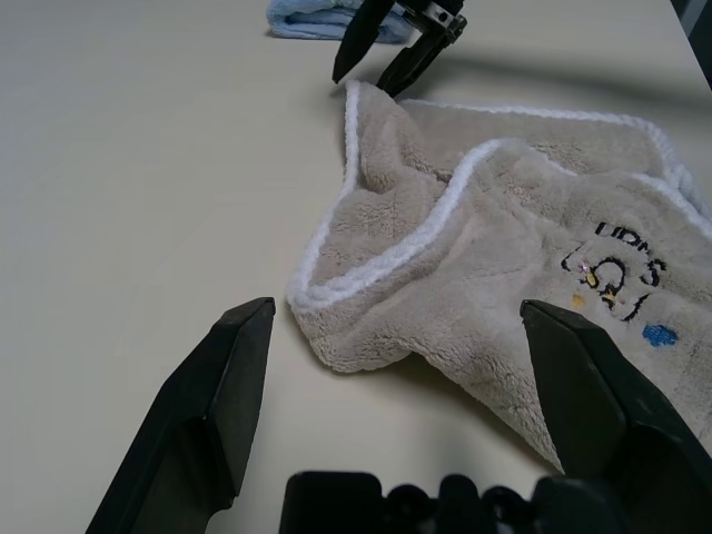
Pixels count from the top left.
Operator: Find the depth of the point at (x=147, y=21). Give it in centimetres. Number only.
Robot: 52.2
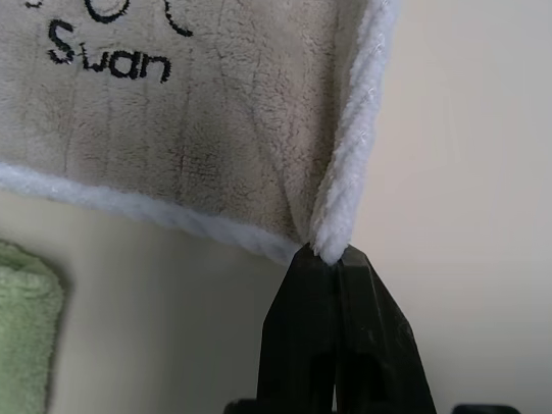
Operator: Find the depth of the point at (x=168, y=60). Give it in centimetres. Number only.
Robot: 12.4
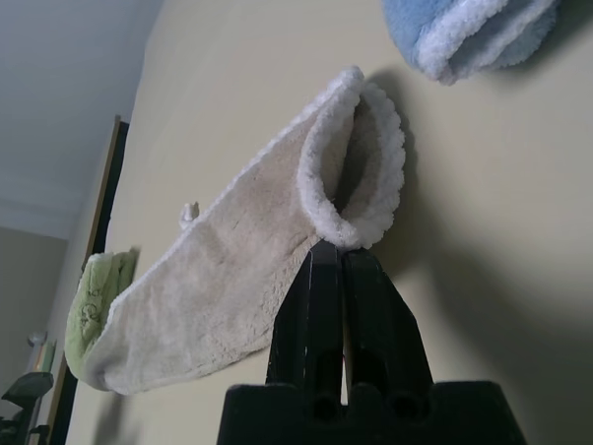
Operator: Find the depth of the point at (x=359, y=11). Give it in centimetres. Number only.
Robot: 21.4
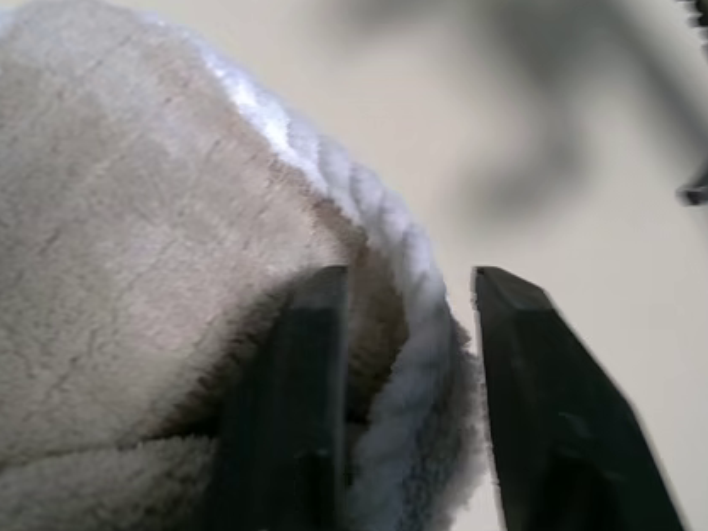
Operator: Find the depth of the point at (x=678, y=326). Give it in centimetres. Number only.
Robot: 26.8
